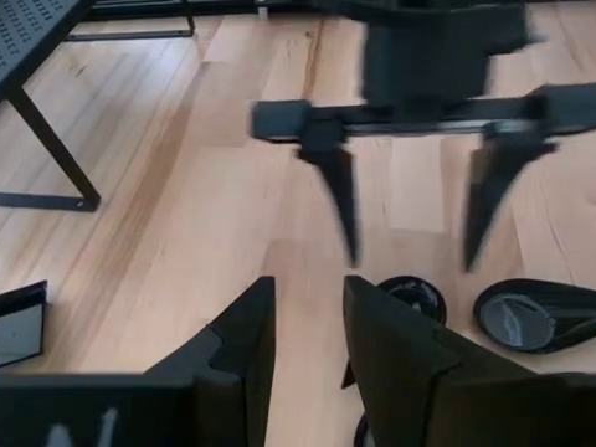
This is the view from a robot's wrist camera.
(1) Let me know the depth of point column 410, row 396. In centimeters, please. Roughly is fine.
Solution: 7 cm, roughly.
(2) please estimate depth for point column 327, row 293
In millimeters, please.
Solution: It's 292 mm away.
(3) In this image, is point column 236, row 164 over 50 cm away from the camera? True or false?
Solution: false
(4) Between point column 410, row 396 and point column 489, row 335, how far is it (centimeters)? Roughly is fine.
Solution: 23 cm or so.
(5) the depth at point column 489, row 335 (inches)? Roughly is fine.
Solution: About 10 in from the camera.
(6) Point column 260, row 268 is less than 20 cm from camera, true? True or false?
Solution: false
